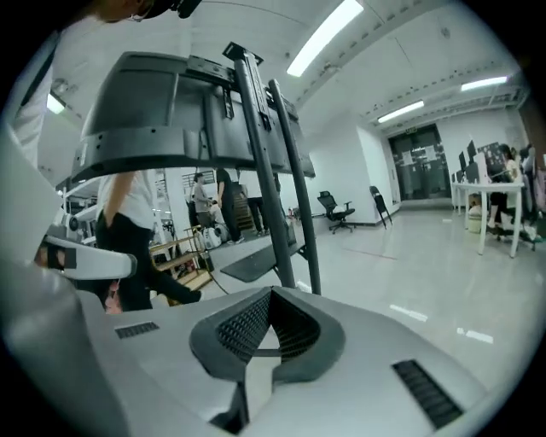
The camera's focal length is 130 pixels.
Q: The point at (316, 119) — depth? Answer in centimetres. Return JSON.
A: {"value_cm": 266.4}
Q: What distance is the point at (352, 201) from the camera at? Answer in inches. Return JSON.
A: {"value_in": 112.5}
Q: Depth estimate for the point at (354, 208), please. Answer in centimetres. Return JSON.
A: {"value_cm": 287.0}
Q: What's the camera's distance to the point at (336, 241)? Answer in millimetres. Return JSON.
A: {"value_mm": 2297}
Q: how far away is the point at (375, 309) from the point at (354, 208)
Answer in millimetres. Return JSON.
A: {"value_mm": 2709}
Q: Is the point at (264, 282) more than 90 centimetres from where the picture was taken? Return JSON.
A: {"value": true}
